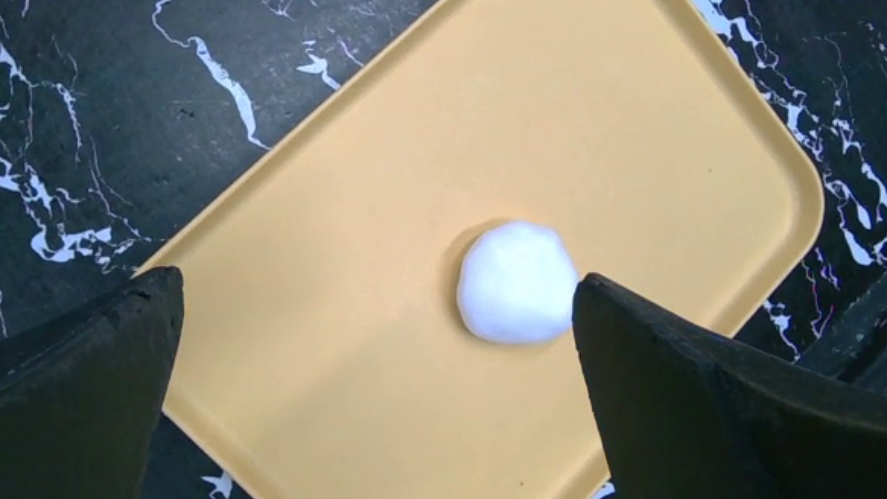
As seen in the photo, from the yellow tray at 513,76 the gripper is off to the left.
In this shot, the vertical image direction of the yellow tray at 513,76 with respect to the dough is up.
To avoid the dough, the gripper should sidestep left.
